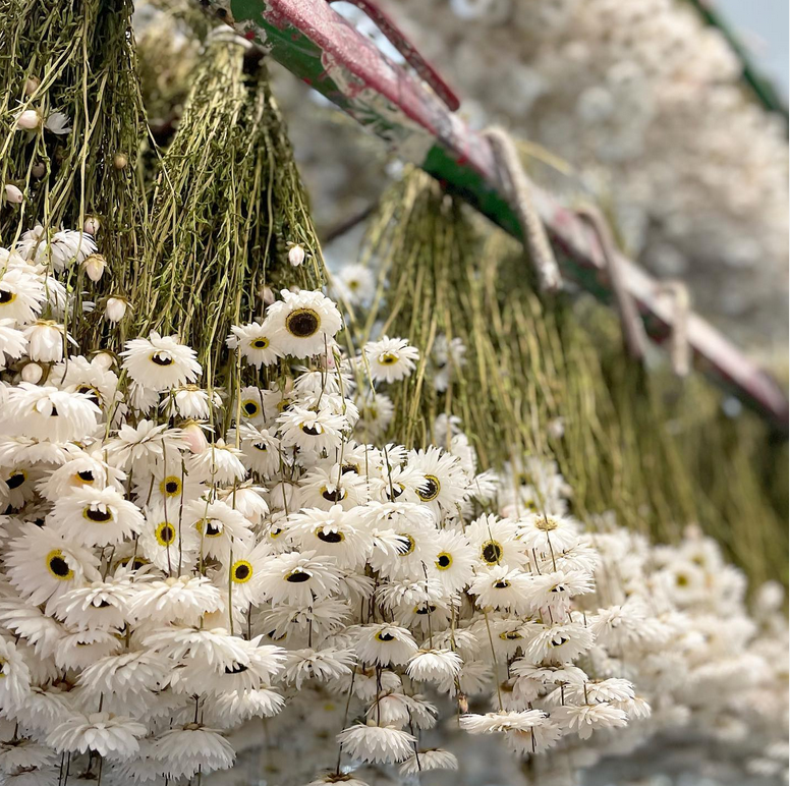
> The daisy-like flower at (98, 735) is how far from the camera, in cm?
Approx. 63.1cm.
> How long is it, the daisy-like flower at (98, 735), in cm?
Approx. 5.0cm.
